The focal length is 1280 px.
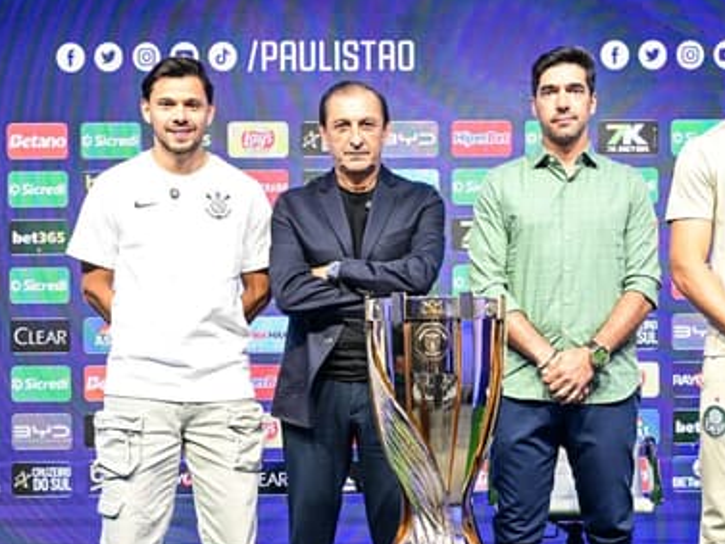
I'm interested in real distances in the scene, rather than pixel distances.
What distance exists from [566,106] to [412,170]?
166 cm

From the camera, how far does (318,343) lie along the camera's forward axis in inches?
134

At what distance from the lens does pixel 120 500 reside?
3.25 m

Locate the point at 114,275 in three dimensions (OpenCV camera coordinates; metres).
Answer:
(-0.64, 0.01, 3.41)

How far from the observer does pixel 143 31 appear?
4.96 metres

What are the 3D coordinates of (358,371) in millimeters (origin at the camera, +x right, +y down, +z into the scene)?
(-9, 266, 3400)

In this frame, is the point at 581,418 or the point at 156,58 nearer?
the point at 581,418

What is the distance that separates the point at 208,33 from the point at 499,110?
1.12 m

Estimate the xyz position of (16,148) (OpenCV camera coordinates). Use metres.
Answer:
(-1.28, -0.45, 4.95)

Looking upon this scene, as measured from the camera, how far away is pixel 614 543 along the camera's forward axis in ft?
10.3

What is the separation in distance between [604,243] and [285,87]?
200 centimetres

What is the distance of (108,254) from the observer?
11.1 ft

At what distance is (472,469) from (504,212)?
1187 millimetres

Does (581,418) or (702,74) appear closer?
(581,418)

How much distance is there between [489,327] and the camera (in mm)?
2205

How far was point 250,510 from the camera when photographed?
3.37 meters

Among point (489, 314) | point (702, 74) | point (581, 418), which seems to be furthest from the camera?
point (702, 74)

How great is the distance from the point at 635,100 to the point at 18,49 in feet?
7.58

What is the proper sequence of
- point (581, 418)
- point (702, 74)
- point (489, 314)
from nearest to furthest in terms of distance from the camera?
point (489, 314) < point (581, 418) < point (702, 74)

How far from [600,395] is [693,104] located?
2006mm

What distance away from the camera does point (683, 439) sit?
4.71 m

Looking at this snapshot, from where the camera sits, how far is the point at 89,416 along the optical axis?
4.88 meters
